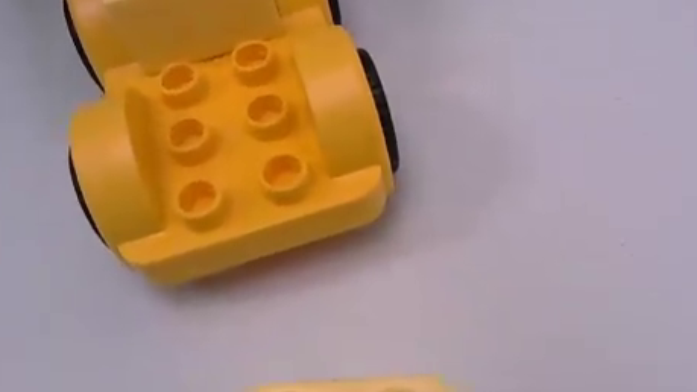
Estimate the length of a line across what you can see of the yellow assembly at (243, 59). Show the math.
Real size ≈ 5.2 cm
Edges: (78, 112), (341, 28)
Apparent size = √((341 − 78)² + (112 − 28)²) = 276 px
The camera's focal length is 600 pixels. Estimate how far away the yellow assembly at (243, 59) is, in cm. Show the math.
Depth = focal length × real size ÷ apparent size = 600 × 5.2 ÷ 276 = 11.3 cm
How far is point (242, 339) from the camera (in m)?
0.12
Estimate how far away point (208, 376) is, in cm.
11.7
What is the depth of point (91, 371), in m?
0.12
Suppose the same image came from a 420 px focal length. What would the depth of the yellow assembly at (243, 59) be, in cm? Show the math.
Depth = focal length × real size ÷ apparent size = 420 × 5.2 ÷ 276 = 7.9 cm
